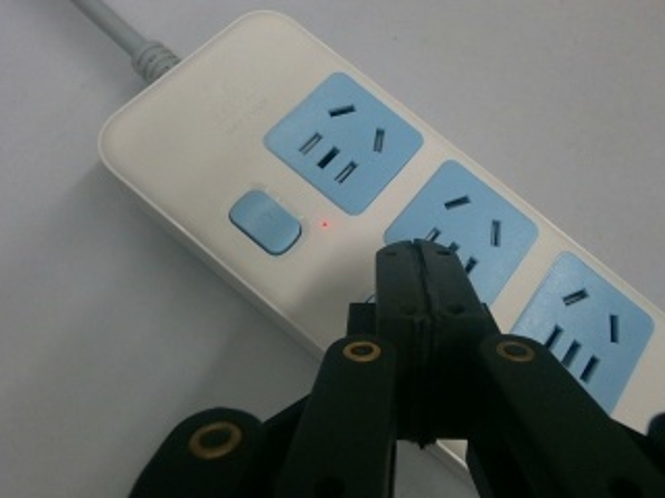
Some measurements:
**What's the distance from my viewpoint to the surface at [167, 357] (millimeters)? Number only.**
133

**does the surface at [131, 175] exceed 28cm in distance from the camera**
no

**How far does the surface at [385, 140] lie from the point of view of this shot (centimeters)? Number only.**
12.8

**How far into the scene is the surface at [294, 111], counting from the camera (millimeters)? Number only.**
128

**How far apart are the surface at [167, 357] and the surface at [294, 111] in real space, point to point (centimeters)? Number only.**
7.9

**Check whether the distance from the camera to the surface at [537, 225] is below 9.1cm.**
no

